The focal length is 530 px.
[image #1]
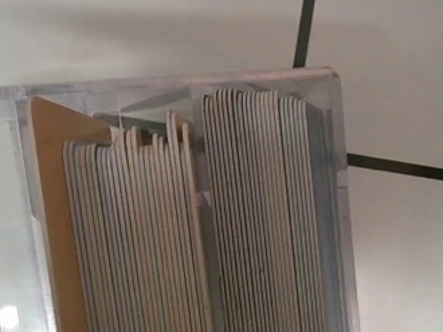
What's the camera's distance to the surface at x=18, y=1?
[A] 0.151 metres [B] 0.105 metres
A
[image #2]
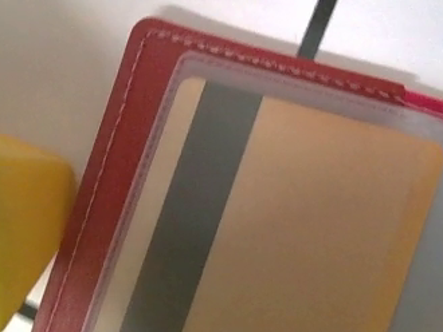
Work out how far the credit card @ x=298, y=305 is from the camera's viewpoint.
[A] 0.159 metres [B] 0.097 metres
B
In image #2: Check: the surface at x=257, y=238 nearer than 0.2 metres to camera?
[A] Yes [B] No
A
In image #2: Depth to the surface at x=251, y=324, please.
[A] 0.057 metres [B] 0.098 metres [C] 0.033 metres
B
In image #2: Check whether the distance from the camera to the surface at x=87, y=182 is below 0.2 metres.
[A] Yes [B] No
A
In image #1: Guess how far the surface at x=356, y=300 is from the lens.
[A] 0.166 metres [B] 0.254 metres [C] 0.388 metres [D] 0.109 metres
A
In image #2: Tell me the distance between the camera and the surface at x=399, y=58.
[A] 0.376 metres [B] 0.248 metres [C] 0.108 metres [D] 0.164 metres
C
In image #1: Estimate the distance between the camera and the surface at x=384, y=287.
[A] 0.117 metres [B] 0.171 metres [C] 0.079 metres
B
